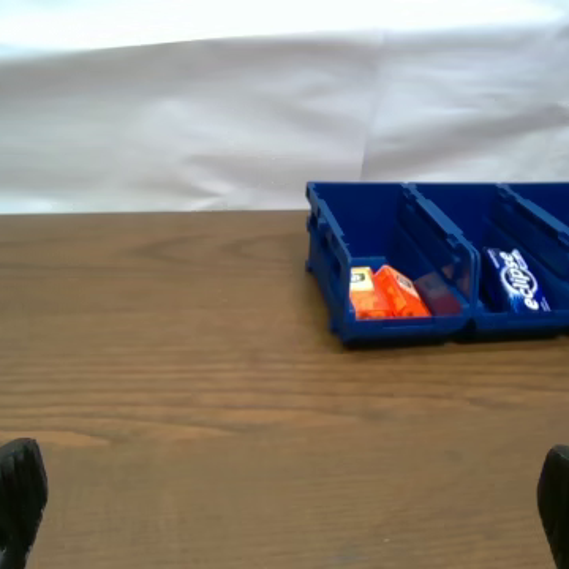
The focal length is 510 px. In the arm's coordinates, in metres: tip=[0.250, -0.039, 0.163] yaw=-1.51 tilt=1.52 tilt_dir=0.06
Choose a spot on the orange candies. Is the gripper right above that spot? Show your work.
Orange candies: at (389, 293)
Spot straight below the gripper: below the image
Error right in the image ≈ 0.076 m
Error up in the image ≈ 0.298 m
Image right, in the arm's axes = (cos(yaw), sin(yaw)) = (cos(-1.51), sin(-1.51)) = (0.061, -0.998)
Image up, in the arm's axes = (-sin(yaw), cos(yaw)) = (0.998, 0.061)
Move = error right × image right + error up × image up = 0.076 × (0.061, -0.998) + 0.298 × (0.998, 0.061) = (0.302, -0.058) m
Goal = tip + move = (0.250, -0.039) + (0.302, -0.058) = (0.552, -0.097) m
Length of the move = √(0.302² + (-0.058)²) = 0.308 m
Lined up (within 0.02 m)? 0.308 ≥ 0.02, so no
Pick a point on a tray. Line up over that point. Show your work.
Tray: at (403, 327)
Spot straight below the gripper: below the image
Error right in the image ≈ 0.084 m
Error up in the image ≈ 0.258 m
Image right, in the arm's axes = (cos(yaw), sin(yaw)) = (cos(-1.51), sin(-1.51)) = (0.061, -0.998)
Image up, in the arm's axes = (-sin(yaw), cos(yaw)) = (0.998, 0.061)
Move = error right × image right + error up × image up = 0.084 × (0.061, -0.998) + 0.258 × (0.998, 0.061) = (0.263, -0.068) m
Goal = tip + move = (0.250, -0.039) + (0.263, -0.068) = (0.513, -0.107) m
Length of the move = √(0.263² + (-0.068)²) = 0.272 m
Lined up to begin with (within 0.02 m)? 0.272 ≥ 0.02, so no
